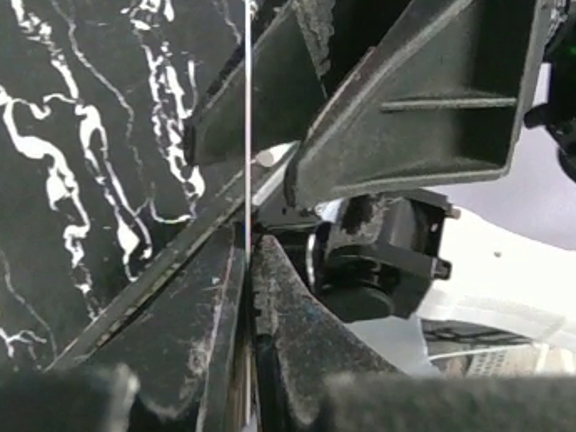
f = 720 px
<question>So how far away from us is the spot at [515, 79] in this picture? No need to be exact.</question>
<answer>20 centimeters</answer>
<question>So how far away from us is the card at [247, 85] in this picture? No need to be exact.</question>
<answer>20 centimeters</answer>
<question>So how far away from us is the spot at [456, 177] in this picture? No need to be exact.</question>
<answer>21 centimeters</answer>
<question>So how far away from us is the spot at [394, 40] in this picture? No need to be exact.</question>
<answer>19 centimeters</answer>
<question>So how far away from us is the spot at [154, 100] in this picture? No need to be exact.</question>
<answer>48 centimeters</answer>
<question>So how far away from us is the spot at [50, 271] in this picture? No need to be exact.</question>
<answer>40 centimeters</answer>
